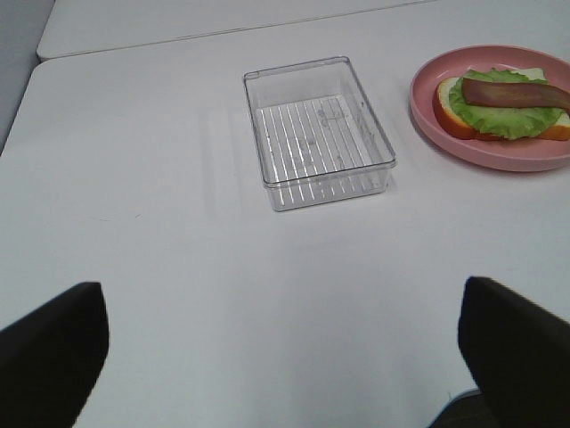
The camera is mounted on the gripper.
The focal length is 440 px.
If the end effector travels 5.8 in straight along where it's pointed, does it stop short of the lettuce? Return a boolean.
True

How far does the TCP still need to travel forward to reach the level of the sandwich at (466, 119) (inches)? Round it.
15 in

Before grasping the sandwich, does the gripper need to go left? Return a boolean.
False

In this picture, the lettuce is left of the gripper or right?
Right

